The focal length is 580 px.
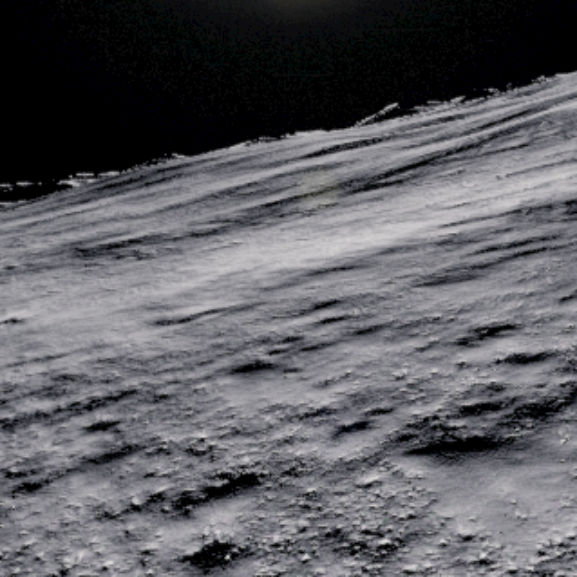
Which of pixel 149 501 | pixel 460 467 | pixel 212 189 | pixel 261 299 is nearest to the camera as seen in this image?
pixel 460 467

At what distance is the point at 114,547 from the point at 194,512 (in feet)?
2.47

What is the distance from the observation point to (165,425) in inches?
306

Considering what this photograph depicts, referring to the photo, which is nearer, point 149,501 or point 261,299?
point 149,501

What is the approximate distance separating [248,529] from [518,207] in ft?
43.1

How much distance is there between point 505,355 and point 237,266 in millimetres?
12053

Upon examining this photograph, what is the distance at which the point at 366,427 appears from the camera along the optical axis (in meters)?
6.19

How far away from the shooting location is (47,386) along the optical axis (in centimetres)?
1100

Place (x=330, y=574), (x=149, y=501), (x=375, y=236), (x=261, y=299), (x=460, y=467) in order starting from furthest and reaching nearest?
(x=375, y=236), (x=261, y=299), (x=149, y=501), (x=460, y=467), (x=330, y=574)

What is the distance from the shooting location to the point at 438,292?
33.5ft

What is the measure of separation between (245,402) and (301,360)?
1.30 meters

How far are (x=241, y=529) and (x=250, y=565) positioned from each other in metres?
0.51

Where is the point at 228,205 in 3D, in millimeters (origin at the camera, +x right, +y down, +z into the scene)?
(-3672, -5217, 36902)

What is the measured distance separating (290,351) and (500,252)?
5.27 m

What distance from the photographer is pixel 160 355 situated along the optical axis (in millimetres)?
10951

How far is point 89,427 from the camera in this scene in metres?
8.45

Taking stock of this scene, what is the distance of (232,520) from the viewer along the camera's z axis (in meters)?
5.28

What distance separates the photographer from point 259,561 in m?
4.63

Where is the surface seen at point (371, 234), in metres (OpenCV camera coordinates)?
(2.60, -1.65, 17.69)

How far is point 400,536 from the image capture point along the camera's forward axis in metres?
4.42

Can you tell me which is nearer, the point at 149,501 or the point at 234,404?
the point at 149,501

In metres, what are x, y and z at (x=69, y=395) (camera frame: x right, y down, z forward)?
(-3.70, 1.83, 10.13)

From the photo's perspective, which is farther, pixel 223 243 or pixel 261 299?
pixel 223 243
